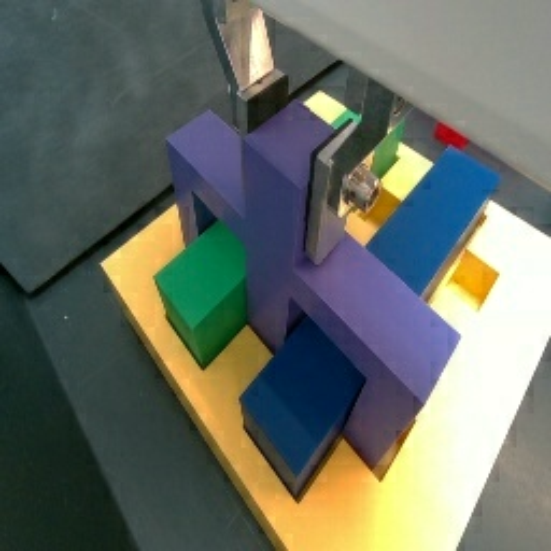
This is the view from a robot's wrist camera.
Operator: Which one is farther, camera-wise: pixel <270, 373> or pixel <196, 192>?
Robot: Pixel <196, 192> sits farther back.
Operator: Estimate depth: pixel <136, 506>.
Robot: That's 20.7 cm.
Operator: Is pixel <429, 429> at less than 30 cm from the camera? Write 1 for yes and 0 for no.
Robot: 1
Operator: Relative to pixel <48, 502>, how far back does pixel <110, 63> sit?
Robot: Depth difference is 14.3 cm.
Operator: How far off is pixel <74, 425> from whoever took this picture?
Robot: Approximately 22.5 cm.
